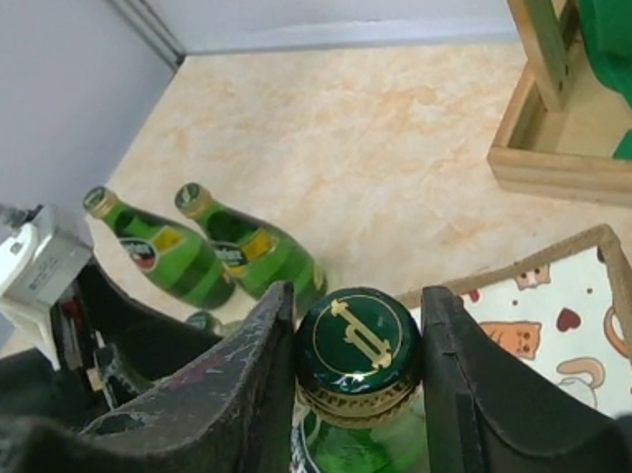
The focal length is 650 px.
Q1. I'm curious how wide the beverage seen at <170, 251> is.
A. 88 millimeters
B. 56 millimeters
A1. B

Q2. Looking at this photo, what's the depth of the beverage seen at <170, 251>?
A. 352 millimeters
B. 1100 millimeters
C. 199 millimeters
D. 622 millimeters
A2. D

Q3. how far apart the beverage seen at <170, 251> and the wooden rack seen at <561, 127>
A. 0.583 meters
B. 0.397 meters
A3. B

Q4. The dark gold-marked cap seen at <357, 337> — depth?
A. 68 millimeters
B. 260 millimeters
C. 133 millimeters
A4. C

